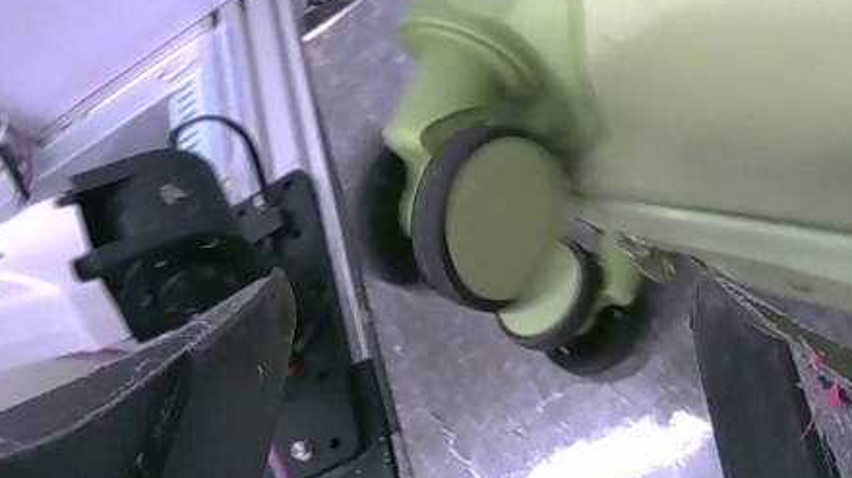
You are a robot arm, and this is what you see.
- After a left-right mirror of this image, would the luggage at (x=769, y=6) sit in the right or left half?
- Left
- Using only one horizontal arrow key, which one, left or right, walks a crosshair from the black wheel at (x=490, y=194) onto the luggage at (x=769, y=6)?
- Right
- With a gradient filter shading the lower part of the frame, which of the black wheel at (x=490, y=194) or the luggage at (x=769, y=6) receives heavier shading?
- The black wheel
